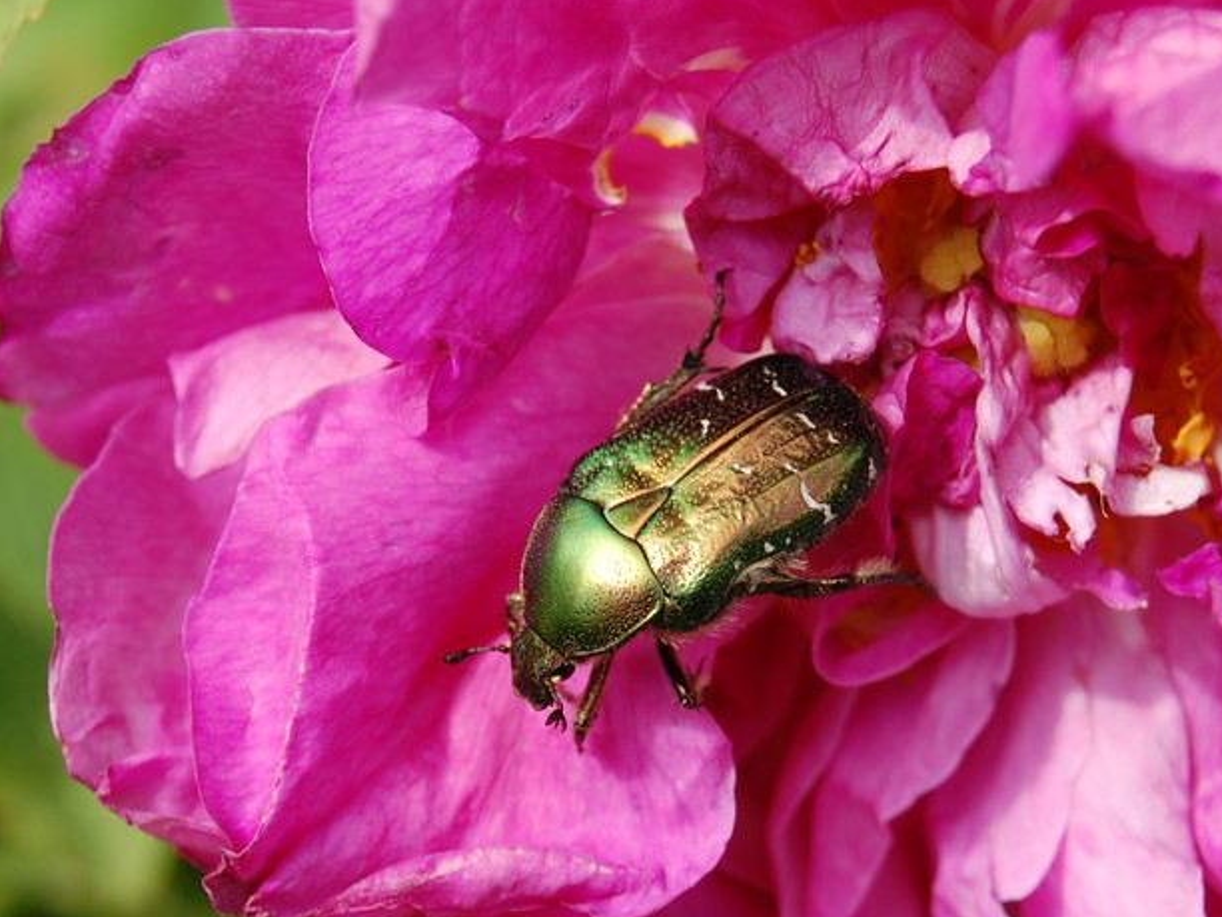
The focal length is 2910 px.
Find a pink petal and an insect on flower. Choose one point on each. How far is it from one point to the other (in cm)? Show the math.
Pink petal: at (416, 732), depth ≈ 12.6 cm
Insect on flower: at (689, 520), depth ≈ 12.7 cm
Gap in the image plane ≈ 1.5 cm
Depth gap = 12.7 - 12.6 = 0.1 cm
Total distance = √(gap in the image plane² + depth gap²) = √(1.5² + 0.1²) = 1.5 cm
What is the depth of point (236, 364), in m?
0.12
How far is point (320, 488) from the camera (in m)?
0.12
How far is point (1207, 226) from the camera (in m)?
0.11
